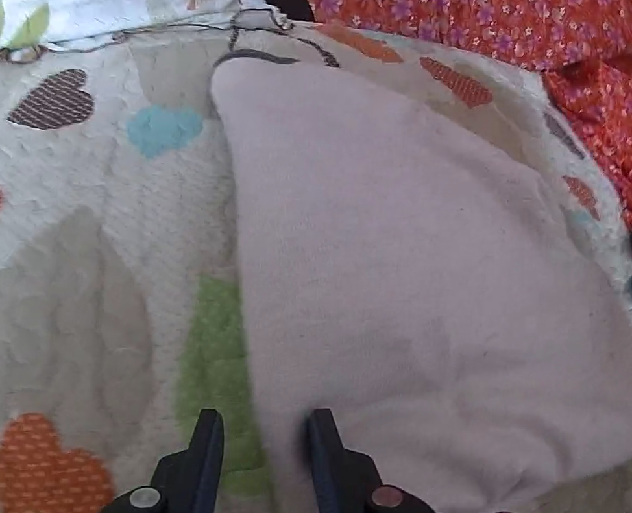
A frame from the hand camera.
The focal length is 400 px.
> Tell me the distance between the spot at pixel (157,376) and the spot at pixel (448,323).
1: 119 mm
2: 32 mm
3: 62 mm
1
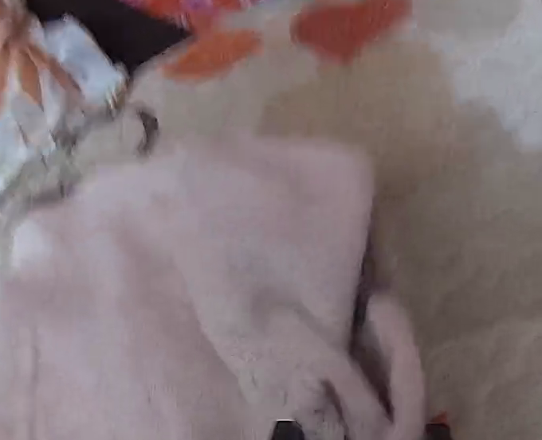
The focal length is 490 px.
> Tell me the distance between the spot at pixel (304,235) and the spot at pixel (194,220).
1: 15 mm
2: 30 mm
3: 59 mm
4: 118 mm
3
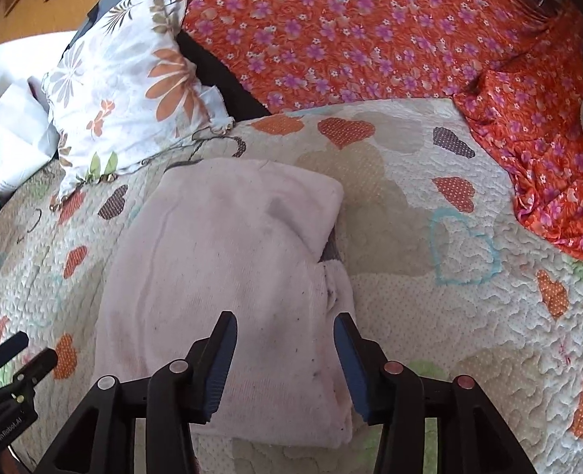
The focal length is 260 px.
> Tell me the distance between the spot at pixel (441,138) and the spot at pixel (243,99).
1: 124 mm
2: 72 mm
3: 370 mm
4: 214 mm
3
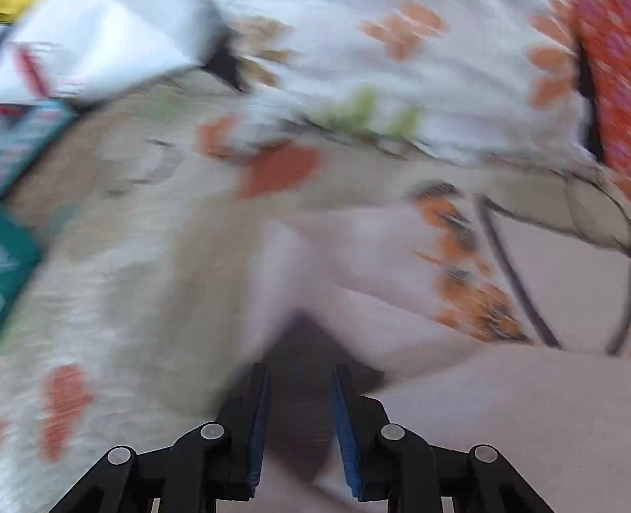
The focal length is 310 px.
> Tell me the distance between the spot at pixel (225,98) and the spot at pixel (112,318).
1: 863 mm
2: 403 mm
2
